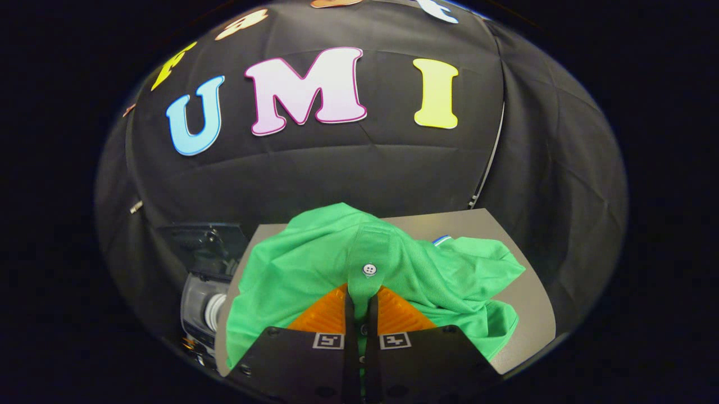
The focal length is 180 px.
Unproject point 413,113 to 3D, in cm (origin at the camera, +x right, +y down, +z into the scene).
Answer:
(14.9, -34.0, 47.8)

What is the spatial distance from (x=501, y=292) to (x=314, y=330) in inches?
7.80

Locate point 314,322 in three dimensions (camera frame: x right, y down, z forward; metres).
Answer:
(-0.028, 0.072, 0.081)

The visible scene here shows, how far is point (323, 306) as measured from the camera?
10.2cm

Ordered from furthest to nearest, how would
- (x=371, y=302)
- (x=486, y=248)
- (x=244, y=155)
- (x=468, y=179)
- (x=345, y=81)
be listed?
(x=468, y=179)
(x=244, y=155)
(x=345, y=81)
(x=486, y=248)
(x=371, y=302)

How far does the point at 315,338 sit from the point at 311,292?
80 millimetres

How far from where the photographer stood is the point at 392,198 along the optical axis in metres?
0.67

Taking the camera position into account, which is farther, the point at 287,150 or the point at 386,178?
the point at 386,178

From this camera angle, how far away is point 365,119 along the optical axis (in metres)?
0.48

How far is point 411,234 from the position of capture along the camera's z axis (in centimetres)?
23.7

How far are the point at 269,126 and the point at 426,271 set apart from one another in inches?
22.81

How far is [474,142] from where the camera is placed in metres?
0.55

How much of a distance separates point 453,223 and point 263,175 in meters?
0.57

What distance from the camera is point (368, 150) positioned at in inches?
21.50

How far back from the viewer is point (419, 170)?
24.01 inches

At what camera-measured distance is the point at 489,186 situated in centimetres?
66.0

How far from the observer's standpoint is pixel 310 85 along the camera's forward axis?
39.4cm

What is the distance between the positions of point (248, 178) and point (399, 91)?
1.914ft

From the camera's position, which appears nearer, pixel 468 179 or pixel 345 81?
pixel 345 81

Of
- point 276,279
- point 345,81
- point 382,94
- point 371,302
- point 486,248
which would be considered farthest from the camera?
point 382,94

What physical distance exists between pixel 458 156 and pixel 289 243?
64.3cm

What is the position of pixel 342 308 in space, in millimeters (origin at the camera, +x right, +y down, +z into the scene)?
(-14, 73, 101)

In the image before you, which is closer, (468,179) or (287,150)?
(287,150)
